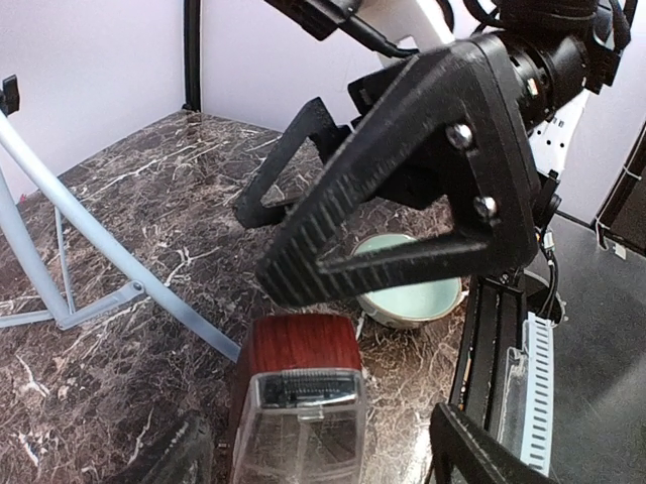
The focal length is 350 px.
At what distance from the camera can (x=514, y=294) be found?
0.41 meters

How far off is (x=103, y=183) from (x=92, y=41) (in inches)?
11.38

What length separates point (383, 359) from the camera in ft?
1.09

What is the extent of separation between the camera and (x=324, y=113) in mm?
177

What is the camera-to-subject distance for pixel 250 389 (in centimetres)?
10.4

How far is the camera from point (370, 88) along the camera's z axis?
0.13 metres

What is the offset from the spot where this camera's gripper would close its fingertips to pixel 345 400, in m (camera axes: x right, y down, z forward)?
(0.008, -0.003, 0.011)

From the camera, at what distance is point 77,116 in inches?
20.98

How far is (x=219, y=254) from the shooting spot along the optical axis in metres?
0.42

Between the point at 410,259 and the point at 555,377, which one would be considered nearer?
the point at 410,259

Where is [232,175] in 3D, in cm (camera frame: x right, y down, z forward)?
(-13.6, -11.2, 55.7)

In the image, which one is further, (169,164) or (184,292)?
(169,164)

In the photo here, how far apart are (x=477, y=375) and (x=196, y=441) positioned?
0.33 metres

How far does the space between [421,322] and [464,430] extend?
239 millimetres

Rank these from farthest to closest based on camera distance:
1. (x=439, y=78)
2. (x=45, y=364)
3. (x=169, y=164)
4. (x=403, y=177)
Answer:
(x=169, y=164) → (x=45, y=364) → (x=403, y=177) → (x=439, y=78)

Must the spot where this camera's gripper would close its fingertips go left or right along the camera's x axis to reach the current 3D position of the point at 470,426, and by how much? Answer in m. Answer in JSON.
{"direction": "right", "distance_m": 0.037}

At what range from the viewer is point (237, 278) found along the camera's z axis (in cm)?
39.2

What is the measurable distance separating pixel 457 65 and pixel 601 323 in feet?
1.71

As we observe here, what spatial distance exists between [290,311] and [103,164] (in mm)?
468

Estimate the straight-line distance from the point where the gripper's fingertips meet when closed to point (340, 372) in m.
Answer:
0.02

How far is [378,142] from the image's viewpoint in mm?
80

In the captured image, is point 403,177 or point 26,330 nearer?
point 403,177

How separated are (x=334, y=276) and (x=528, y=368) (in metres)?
0.36

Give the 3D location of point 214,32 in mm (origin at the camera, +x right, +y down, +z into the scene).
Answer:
(-241, -508, 705)

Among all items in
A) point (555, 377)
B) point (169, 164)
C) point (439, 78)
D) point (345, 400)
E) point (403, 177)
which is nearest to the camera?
point (439, 78)

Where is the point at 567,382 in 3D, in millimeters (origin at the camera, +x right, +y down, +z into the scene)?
(297, 163, 308)

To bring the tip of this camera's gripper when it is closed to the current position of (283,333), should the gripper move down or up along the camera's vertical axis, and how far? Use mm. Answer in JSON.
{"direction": "up", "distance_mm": 24}
